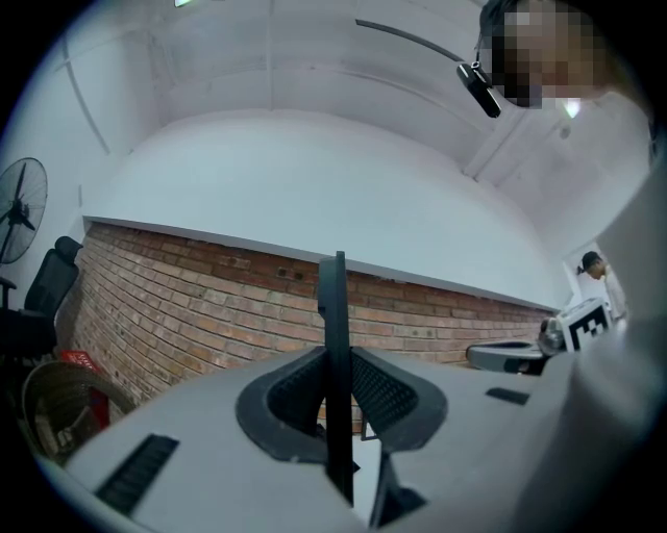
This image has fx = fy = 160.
Q1. In terms of depth, which comes first from the camera: the surface at x=431, y=223 or the surface at x=202, y=320?
A1. surface at x=202, y=320

Q2. Can you estimate how far the surface at x=379, y=185 is from the surface at x=419, y=142, in millimetres? Digits only.
A2. 1205

Q3. Quick one: how much further out is the surface at x=468, y=201 than the surface at x=379, y=185, in millimetres? Digits only.
A3. 180

Q4. Say how far the surface at x=221, y=191 is from the surface at x=431, y=223. Measure in millimetres. Digits only.
A4. 1118

Q5. Verify: the surface at x=357, y=230 has smaller depth from the camera than the surface at x=419, y=142.
A5. Yes

